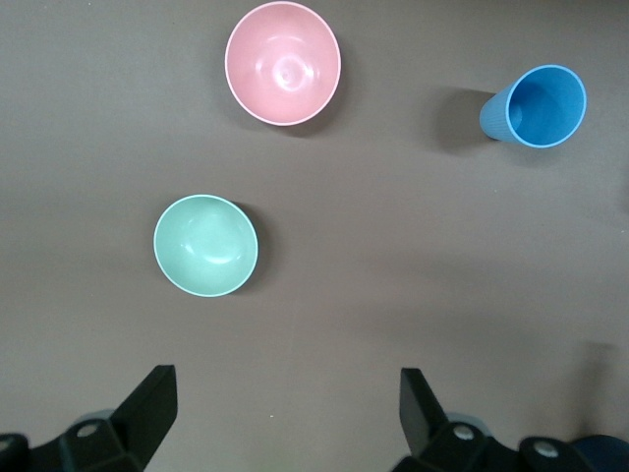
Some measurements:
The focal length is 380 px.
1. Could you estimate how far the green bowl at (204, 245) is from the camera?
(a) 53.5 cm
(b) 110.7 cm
(a) 53.5 cm
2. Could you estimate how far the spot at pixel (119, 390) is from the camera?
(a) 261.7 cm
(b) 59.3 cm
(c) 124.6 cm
(b) 59.3 cm
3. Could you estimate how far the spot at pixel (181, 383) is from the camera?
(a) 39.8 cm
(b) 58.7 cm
(b) 58.7 cm
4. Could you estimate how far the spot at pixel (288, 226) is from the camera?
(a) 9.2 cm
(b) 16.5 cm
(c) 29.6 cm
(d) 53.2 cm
(d) 53.2 cm
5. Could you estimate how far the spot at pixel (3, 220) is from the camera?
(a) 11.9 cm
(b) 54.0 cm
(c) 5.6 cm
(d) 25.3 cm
(b) 54.0 cm
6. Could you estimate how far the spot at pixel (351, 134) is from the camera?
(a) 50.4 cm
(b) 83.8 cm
(a) 50.4 cm
